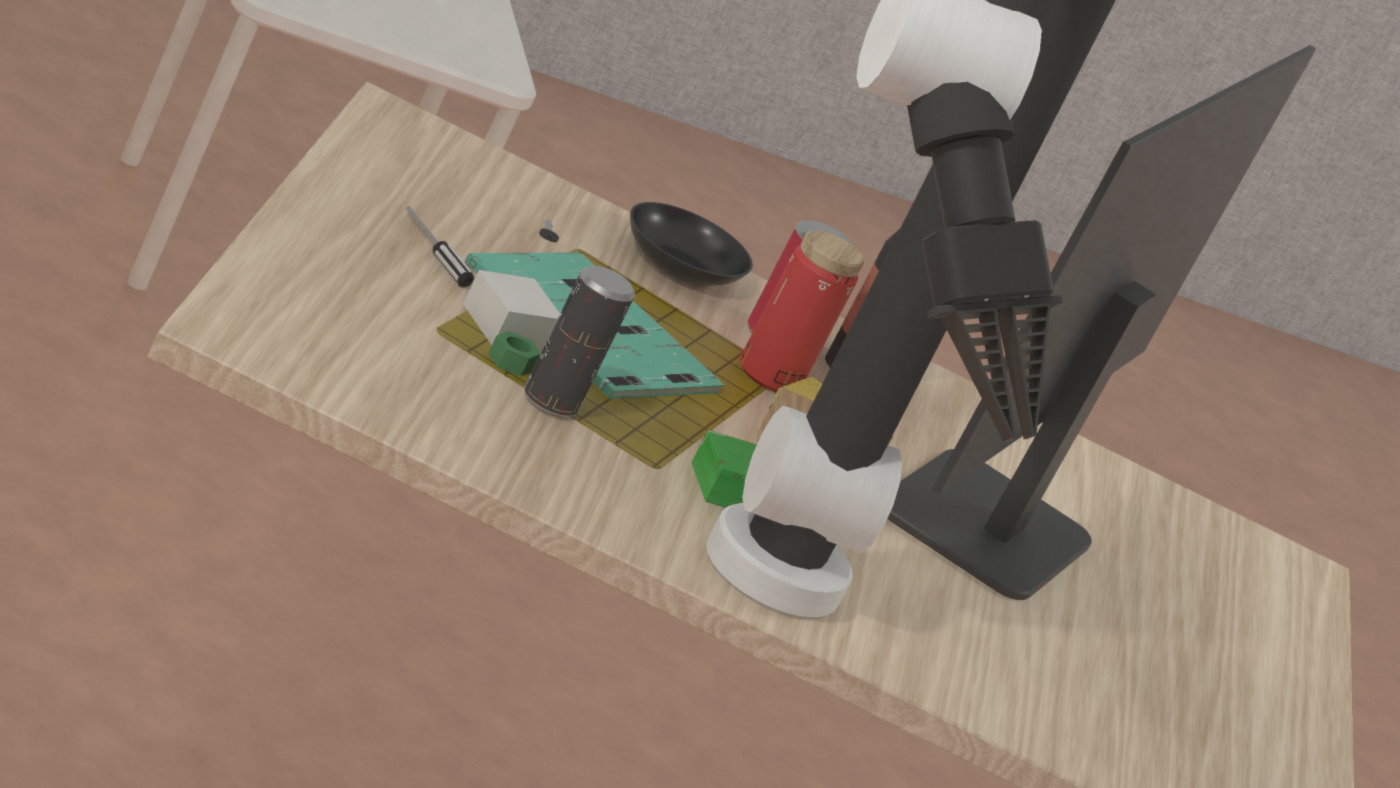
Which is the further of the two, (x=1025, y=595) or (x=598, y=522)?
(x=1025, y=595)

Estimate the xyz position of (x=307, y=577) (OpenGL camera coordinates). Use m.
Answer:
(-0.490, -0.229, -4.431)

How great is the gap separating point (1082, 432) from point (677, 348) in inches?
102.64

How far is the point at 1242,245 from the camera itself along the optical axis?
6663 mm

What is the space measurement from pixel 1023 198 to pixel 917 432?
3079 millimetres

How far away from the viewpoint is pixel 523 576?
183.98 inches

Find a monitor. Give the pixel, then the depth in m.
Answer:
(1092, 332), 3.270 m

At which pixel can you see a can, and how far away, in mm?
[579,341], 3145 mm

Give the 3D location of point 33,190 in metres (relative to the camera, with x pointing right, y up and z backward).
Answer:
(-0.940, 0.287, -5.008)

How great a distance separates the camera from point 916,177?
647.5 centimetres

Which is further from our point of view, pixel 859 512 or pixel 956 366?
pixel 956 366

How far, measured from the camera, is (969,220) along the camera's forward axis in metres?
2.624

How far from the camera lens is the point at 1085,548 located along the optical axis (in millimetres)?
3421

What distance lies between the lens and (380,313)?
3.211 m

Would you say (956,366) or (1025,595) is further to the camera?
(956,366)

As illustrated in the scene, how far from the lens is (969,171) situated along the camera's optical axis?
2.628m

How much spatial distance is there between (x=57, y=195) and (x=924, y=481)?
2.021 metres

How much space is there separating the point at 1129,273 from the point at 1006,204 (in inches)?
25.60

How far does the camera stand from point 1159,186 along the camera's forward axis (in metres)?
3.143
